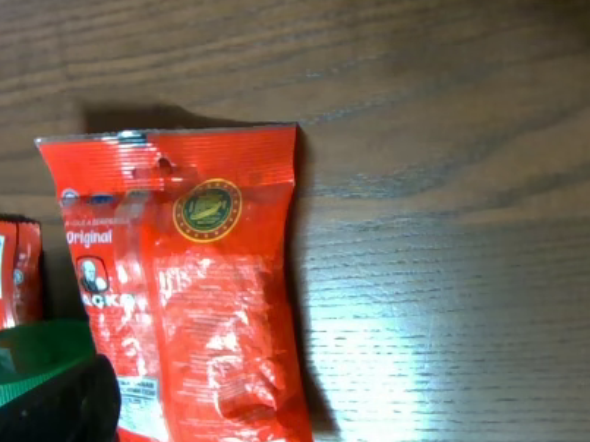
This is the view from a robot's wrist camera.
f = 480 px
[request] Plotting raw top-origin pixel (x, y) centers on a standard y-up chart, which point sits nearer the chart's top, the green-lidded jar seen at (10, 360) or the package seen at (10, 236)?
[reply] the green-lidded jar
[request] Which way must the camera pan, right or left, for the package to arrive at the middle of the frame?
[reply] left
